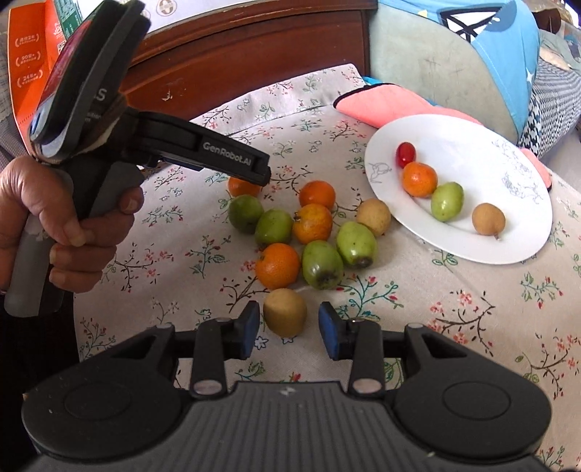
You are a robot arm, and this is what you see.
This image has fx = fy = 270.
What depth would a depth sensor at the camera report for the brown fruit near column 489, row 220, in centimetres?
16.3 cm.

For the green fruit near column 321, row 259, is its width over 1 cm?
Yep.

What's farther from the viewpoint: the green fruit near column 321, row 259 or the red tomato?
The red tomato.

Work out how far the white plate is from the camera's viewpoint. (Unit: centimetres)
23.4 cm.

